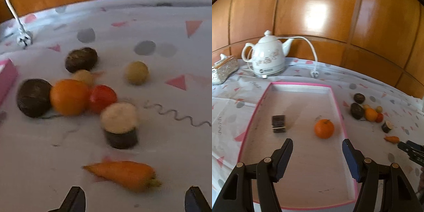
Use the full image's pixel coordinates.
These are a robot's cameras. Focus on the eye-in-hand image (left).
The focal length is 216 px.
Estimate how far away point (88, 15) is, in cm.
39.4
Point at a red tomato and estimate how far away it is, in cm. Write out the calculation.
Position in the image: (103, 98)
Edge pixels: (90, 104), (112, 89)
Apparent span = √((112 - 90)² + (104 - 89)²) = 27 px
Real span ≈ 2.5 cm
Distance = focal length · real span / apparent span = 216 · 2.5 / 27 = 20.0 cm
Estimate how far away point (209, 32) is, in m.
0.267
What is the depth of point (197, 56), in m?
0.253
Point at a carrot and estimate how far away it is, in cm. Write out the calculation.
Position in the image: (123, 173)
Edge pixels: (118, 185), (126, 160)
Apparent span = √((126 - 118)² + (185 - 160)²) = 26 px
Real span ≈ 1.9 cm
Distance = focal length · real span / apparent span = 216 · 1.9 / 26 = 15.8 cm
